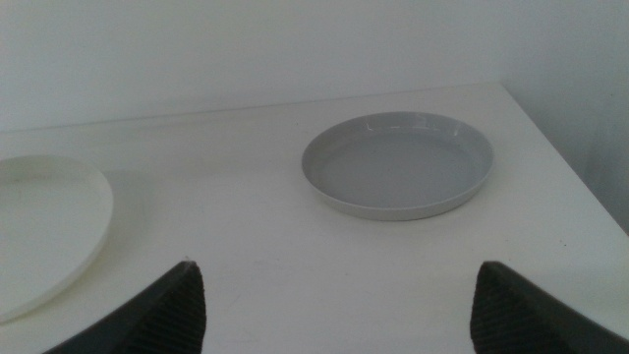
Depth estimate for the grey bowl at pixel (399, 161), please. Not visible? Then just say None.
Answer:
18.0 inches
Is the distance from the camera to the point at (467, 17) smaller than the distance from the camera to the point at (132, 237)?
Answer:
no
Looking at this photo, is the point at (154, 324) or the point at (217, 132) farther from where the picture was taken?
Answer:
the point at (217, 132)
